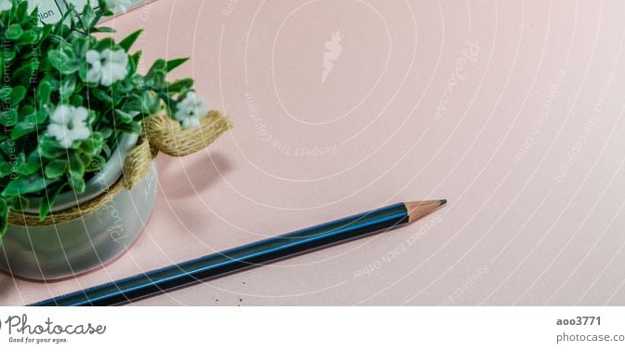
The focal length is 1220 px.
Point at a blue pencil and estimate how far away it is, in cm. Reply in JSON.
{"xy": [247, 256], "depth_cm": 39.6}
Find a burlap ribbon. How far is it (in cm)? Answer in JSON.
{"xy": [140, 161], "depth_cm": 35.8}
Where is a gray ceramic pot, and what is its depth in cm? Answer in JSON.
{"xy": [79, 232], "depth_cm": 37.2}
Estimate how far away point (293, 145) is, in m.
0.41
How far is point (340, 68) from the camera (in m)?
0.43
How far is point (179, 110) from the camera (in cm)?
33.9
